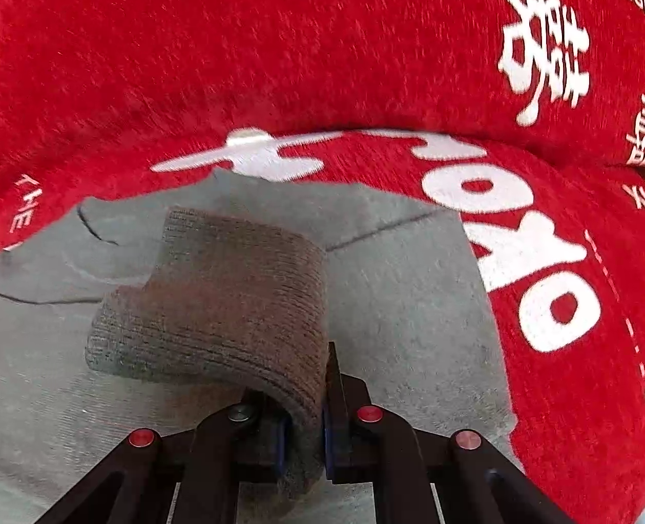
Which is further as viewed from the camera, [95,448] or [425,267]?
[425,267]

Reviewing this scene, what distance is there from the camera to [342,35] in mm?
182

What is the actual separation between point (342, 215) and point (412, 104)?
0.130 meters

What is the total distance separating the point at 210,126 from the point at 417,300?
21.2cm

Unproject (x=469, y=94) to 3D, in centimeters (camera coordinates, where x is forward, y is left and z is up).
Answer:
(24.0, -13.7, 15.4)

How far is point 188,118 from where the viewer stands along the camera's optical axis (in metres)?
0.219

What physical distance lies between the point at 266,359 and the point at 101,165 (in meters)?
0.274

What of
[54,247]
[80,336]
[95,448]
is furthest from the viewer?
[54,247]

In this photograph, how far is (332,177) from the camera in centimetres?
25.2

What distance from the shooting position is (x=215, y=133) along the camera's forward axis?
9.92 inches

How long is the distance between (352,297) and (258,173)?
13.4cm

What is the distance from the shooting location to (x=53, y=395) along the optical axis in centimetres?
12.9

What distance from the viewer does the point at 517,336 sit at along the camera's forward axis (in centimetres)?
18.4

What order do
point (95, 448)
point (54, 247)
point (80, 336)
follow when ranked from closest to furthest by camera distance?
point (95, 448) < point (80, 336) < point (54, 247)

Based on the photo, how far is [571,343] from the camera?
184 millimetres

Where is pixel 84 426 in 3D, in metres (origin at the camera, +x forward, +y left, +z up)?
(0.124, 0.135, -0.094)

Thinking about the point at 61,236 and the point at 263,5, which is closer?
the point at 263,5

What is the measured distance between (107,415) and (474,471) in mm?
176

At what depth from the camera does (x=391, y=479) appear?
0.055 m

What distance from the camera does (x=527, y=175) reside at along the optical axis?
29.9 cm

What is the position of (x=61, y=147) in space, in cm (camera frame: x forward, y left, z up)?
(19.5, 22.9, 10.4)

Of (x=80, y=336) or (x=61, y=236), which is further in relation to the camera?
(x=61, y=236)

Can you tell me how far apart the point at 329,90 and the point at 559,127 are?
28.9cm
